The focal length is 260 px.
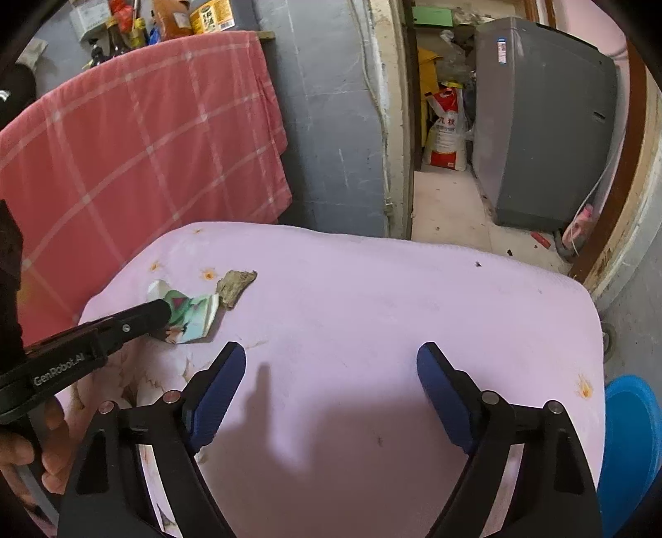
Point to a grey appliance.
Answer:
(546, 123)

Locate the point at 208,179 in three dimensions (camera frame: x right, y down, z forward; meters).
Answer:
(-0.186, -0.150, 0.343)

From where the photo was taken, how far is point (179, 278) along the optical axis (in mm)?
189

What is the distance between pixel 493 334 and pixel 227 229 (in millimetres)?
233

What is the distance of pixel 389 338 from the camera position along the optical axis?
0.421 ft

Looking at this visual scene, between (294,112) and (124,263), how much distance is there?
46.5 cm

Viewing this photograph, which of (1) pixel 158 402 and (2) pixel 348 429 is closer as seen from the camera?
(1) pixel 158 402

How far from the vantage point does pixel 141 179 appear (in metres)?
0.24

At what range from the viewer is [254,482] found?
8.5 cm

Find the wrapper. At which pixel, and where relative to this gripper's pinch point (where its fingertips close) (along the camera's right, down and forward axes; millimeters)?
(197, 317), offset (-91, -9, 27)

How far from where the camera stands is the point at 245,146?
0.39 m

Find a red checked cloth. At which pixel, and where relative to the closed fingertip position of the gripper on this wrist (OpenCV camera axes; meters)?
(145, 144), offset (-0.228, -0.199, 0.093)

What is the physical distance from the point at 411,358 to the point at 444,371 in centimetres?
3.5

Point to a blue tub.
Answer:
(629, 435)

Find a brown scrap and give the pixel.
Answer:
[236,285]

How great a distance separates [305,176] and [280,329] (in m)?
0.55

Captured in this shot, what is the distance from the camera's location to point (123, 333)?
0.12 metres

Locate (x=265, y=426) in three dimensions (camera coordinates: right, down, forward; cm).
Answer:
(-3.1, 7.3, 10.6)

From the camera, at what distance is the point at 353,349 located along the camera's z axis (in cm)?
12.8

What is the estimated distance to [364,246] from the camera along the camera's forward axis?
186mm

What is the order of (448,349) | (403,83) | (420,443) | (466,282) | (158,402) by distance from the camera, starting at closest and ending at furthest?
1. (158,402)
2. (420,443)
3. (448,349)
4. (466,282)
5. (403,83)

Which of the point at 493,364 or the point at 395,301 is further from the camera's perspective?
the point at 395,301
